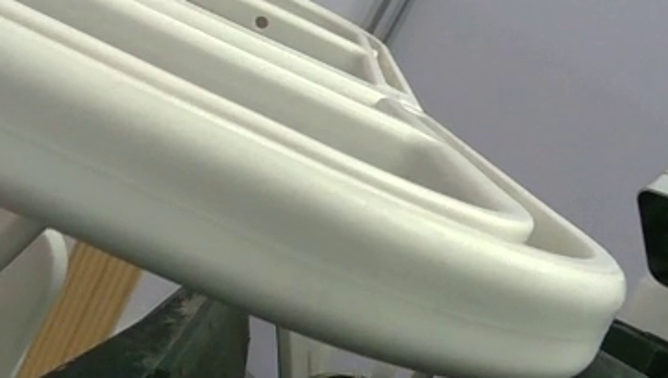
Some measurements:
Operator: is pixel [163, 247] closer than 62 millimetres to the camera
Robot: nope
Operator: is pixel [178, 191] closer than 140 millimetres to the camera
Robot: yep
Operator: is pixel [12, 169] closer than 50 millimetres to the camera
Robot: nope
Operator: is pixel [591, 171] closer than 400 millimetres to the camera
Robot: nope
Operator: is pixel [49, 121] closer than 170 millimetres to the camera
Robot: yep
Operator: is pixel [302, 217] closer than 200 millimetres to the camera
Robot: yep
